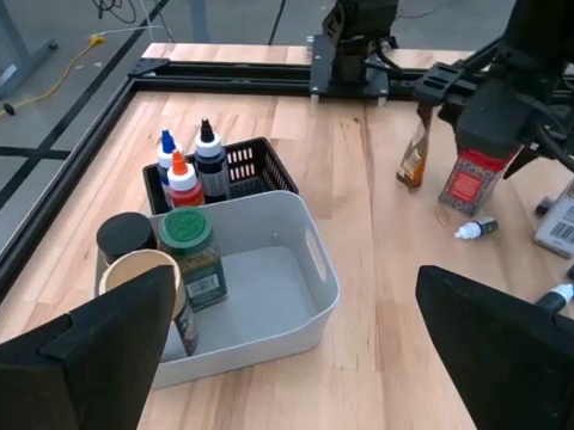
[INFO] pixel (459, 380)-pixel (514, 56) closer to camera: pixel (459, 380)
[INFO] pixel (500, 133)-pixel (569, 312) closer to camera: pixel (500, 133)
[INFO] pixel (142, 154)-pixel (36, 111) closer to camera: pixel (142, 154)
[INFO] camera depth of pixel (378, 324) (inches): 14.8
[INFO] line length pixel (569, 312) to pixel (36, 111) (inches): 97.9
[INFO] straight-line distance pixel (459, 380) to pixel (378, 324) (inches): 11.7
